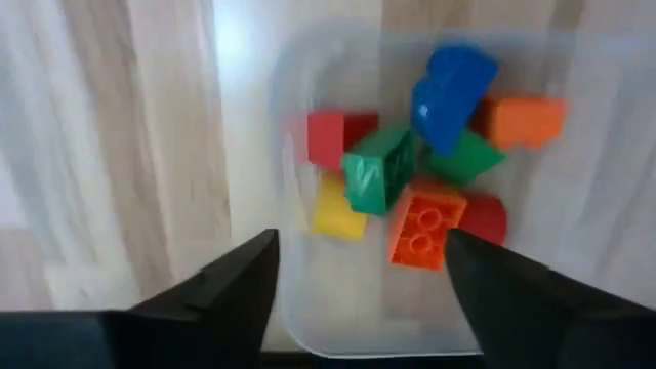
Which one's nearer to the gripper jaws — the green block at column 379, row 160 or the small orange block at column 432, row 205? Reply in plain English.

The green block is nearer.

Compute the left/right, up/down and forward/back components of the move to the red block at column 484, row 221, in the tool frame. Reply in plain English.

You'd move 77 mm to the right, 27 mm down and 74 mm forward.

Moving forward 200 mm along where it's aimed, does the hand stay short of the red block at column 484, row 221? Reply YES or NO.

NO

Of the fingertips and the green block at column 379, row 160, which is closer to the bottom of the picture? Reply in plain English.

The fingertips are closer to the bottom edge than the green block at column 379, row 160.

